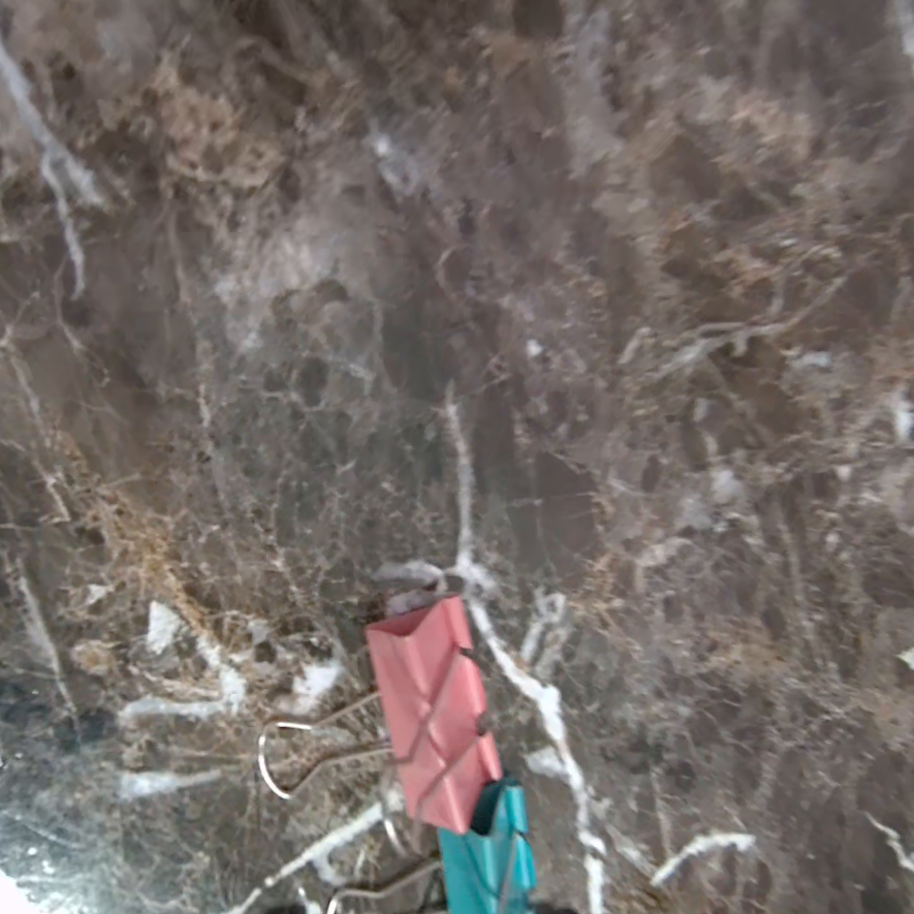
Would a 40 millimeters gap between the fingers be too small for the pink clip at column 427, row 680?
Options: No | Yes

No

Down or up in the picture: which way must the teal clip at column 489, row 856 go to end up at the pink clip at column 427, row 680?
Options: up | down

up

